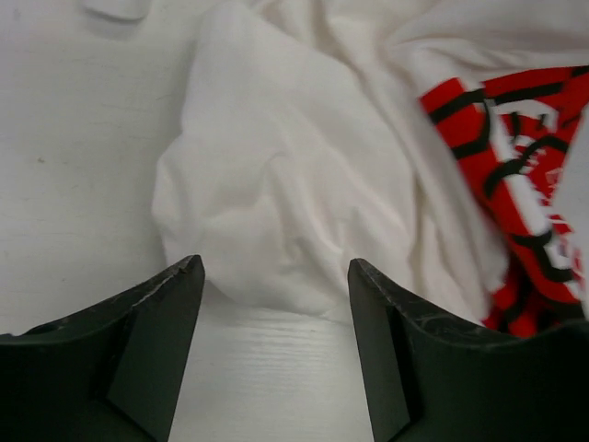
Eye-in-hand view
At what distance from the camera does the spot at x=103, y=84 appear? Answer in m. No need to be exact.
Around 0.21m.
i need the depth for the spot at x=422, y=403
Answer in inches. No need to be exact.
That's 3in.
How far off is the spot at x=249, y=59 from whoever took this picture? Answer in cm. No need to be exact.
About 19cm.
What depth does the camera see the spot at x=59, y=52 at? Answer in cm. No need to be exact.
Looks like 20cm.
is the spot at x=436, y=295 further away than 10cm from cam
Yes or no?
Yes
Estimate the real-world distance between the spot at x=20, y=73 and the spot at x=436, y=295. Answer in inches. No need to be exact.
About 10in.
